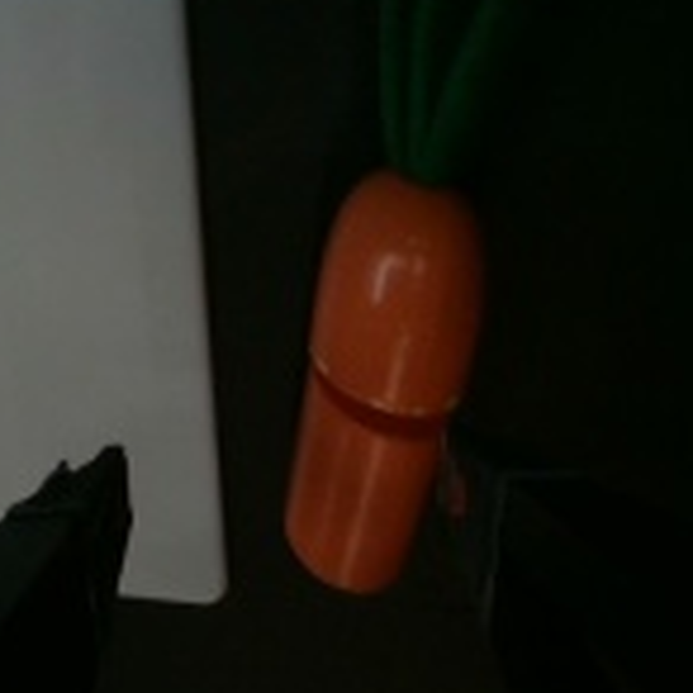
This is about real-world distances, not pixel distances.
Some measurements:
**how far apart the spot at (429,609) and the spot at (144,140)
Roughly is fine.**
around 133 mm

**How much distance separates the camera from the spot at (201,154)? Roughly is fine.**
around 189 mm

**How far from the camera would you say the spot at (638,434) is? Roughly is fine.**
around 202 mm

**Of the spot at (496,325) and the spot at (429,609), which has the smaller depth?**
the spot at (496,325)

**From the camera's point of view, is the spot at (144,140) or the spot at (26,401) farther away?**
the spot at (26,401)

